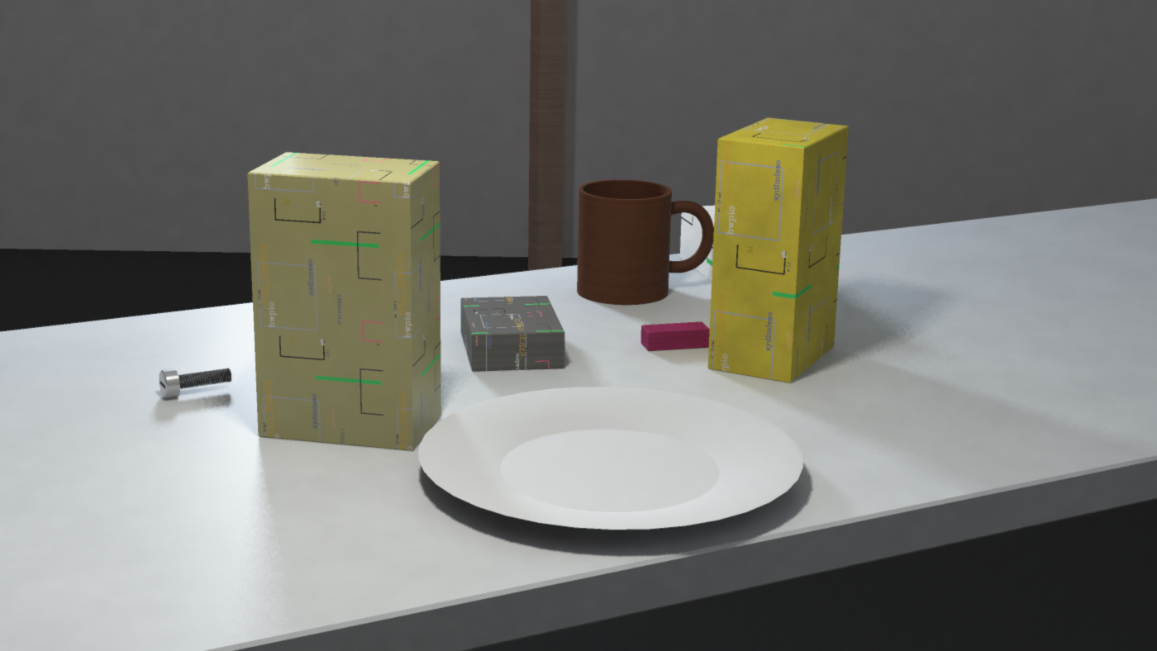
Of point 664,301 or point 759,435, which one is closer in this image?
point 759,435

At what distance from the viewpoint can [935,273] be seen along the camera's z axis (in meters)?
1.434

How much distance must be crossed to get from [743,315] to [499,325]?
0.170 metres

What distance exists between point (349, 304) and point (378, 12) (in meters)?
3.157

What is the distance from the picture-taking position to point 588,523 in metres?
0.889

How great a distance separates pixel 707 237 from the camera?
1353 mm

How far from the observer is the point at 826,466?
3.316 feet

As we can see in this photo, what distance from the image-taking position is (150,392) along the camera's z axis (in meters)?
1.113

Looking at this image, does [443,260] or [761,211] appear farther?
[443,260]

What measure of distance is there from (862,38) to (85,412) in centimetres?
325.3

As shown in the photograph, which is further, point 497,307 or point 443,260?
point 443,260

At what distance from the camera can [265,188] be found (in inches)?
38.99

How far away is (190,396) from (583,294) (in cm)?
35.9

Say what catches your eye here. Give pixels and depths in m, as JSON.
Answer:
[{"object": "box", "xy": [776, 247], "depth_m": 1.133}, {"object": "bolt", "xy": [190, 380], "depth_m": 1.105}]

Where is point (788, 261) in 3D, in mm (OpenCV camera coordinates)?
(141, -43, 1131)

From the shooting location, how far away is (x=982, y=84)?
13.491 feet

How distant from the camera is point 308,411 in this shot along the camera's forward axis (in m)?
1.027

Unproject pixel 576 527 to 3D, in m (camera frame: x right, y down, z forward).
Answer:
(-0.001, 0.106, 0.882)
